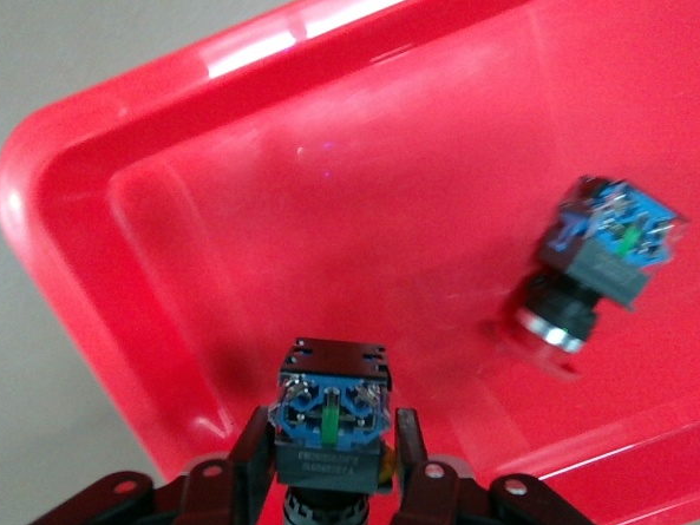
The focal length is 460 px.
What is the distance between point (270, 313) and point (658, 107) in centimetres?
17.9

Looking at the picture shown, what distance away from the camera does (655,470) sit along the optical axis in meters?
0.22

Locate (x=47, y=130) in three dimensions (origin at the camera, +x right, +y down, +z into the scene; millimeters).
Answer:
(-91, -40, 139)

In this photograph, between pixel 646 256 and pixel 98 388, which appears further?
pixel 98 388

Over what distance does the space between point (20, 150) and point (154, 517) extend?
111 mm

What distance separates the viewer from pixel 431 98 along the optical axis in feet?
0.57

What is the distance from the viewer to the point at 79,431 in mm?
213

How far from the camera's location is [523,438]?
22.1 cm

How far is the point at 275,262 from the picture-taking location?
0.624 feet

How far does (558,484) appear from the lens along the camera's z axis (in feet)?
0.74

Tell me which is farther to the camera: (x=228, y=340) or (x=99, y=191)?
(x=228, y=340)

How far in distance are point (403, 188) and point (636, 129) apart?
98mm

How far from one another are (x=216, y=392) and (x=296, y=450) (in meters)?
0.08

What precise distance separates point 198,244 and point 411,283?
3.52 inches

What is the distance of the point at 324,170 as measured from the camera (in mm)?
180

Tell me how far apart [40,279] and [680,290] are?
0.26 meters

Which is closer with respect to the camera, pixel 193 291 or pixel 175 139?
pixel 175 139

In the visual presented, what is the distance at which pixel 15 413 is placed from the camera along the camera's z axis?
0.21 meters

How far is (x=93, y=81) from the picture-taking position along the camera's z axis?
17.1cm

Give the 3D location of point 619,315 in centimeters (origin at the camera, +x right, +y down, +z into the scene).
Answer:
(12.3, 2.4, 20.5)

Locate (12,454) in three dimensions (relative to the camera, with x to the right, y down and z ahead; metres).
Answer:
(-0.156, 0.089, 0.215)
